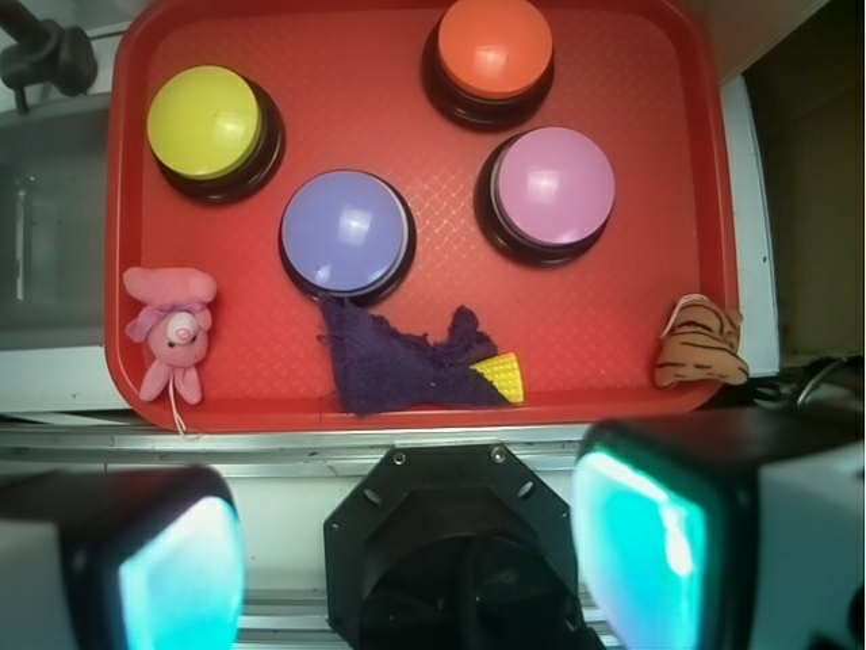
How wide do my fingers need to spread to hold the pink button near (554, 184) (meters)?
About 0.072 m across.
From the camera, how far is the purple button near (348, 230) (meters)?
Somewhere near 0.258 m.
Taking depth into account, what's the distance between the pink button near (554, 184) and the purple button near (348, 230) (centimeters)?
12.3 cm or so.
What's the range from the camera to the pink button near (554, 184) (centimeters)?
I'd estimate 25.7 cm.
